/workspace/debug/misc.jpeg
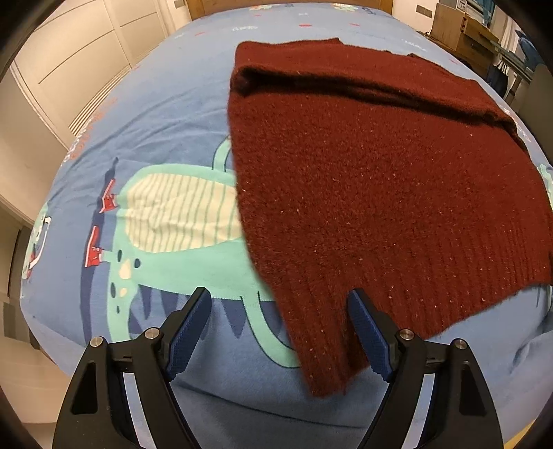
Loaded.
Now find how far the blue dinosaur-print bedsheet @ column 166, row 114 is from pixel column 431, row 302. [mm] 356
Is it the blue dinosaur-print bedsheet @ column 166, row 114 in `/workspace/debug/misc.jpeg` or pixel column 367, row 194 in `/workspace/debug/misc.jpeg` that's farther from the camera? blue dinosaur-print bedsheet @ column 166, row 114 in `/workspace/debug/misc.jpeg`
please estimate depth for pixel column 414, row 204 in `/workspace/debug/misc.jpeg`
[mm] 141
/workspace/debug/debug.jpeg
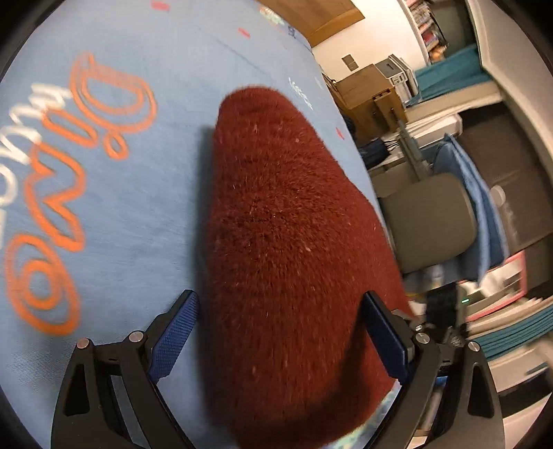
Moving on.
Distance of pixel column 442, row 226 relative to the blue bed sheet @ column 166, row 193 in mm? 1071
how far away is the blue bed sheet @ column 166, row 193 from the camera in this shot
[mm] 132
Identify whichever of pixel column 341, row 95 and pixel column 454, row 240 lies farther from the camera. pixel column 341, row 95
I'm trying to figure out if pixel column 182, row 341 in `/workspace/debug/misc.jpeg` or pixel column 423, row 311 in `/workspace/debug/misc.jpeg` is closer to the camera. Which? pixel column 182, row 341 in `/workspace/debug/misc.jpeg`
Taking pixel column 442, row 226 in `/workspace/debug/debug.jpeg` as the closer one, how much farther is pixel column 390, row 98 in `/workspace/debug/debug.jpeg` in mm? 458
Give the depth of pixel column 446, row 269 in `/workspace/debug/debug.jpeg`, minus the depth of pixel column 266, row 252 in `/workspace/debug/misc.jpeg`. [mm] 649
